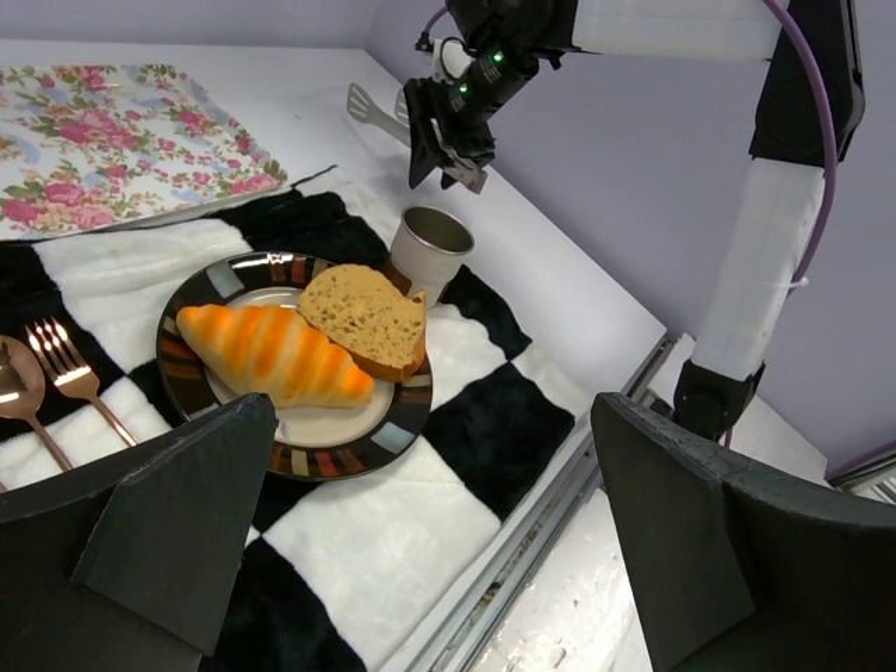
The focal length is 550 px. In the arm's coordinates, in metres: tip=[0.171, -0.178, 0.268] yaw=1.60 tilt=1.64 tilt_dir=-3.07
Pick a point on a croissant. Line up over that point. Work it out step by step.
Croissant: pixel (262, 349)
Where the gripper would land: (246, 642)
Offset right in the picture ≈ -0.041 m, ignoring height (the point only appears right of the landing spot because of the viewpoint)
Offset up in the picture ≈ 0.175 m
Picture right, in the arm's axes = (cos(yaw), sin(yaw)) = (cos(1.60), sin(1.60)) = (-0.029, 1.000)
Picture up, in the arm's axes = (-sin(yaw), cos(yaw)) = (-1.000, -0.029)
Move = offset right × picture right + offset up × picture up = -0.041 × (-0.029, 1.000) + 0.175 × (-1.000, -0.029) = (-0.174, -0.046) m
Goal = tip + move = (0.171, -0.178) + (-0.174, -0.046) = (-0.003, -0.224) m
Distance to move = √((-0.174)² + (-0.046)²) = 0.180 m
Lined up already (within 0.02 m)? 0.180 ≥ 0.02, so no
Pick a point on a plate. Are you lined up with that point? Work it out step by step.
Plate: pixel (322, 444)
Where the gripper would land: (246, 642)
Offset right in the picture ≈ 0.023 m
Offset up in the picture ≈ 0.141 m
Picture right, in the arm's axes = (cos(yaw), sin(yaw)) = (cos(1.60), sin(1.60)) = (-0.029, 1.000)
Picture up, in the arm's axes = (-sin(yaw), cos(yaw)) = (-1.000, -0.029)
Move = offset right × picture right + offset up × picture up = 0.023 × (-0.029, 1.000) + 0.141 × (-1.000, -0.029) = (-0.142, 0.019) m
Goal = tip + move = (0.171, -0.178) + (-0.142, 0.019) = (0.029, -0.159) m
Distance to move = √((-0.142)² + 0.019²) = 0.143 m
Lined up (within 0.02 m)? 0.143 ≥ 0.02, so no
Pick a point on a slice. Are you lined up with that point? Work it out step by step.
Slice: pixel (350, 301)
Where the gripper would land: (246, 642)
Offset right in the picture ≈ 0.017 m
Offset up in the picture ≈ 0.268 m
Picture right, in the arm's axes = (cos(yaw), sin(yaw)) = (cos(1.60), sin(1.60)) = (-0.029, 1.000)
Picture up, in the arm's axes = (-sin(yaw), cos(yaw)) = (-1.000, -0.029)
Move = offset right × picture right + offset up × picture up = 0.017 × (-0.029, 1.000) + 0.268 × (-1.000, -0.029) = (-0.268, 0.009) m
Goal = tip + move = (0.171, -0.178) + (-0.268, 0.009) = (-0.097, -0.169) m
Distance to move = √((-0.268)² + 0.009²) = 0.268 m
Lined up (within 0.02 m)? 0.268 ≥ 0.02, so no
